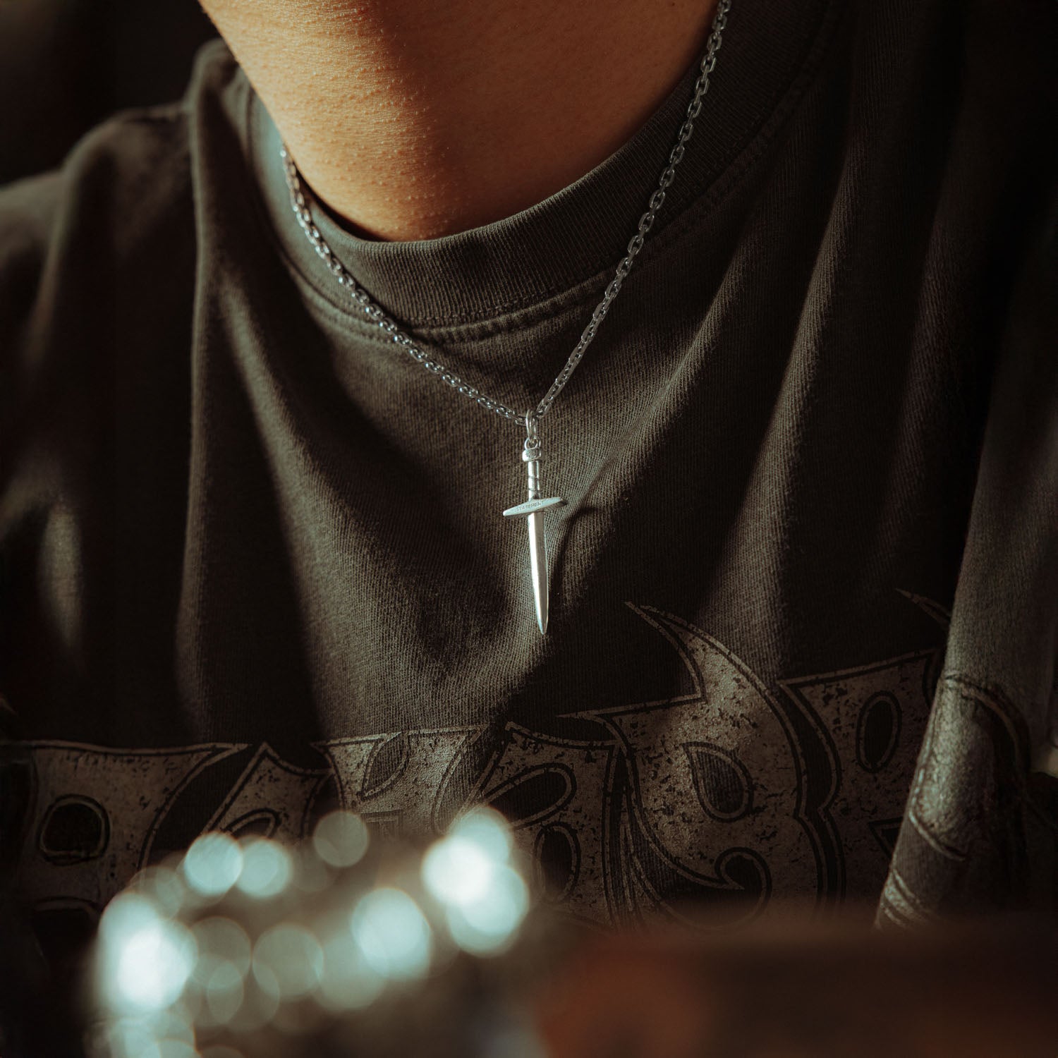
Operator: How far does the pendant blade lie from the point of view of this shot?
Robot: 39.2 centimeters.
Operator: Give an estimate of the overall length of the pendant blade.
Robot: 3.2 centimeters.
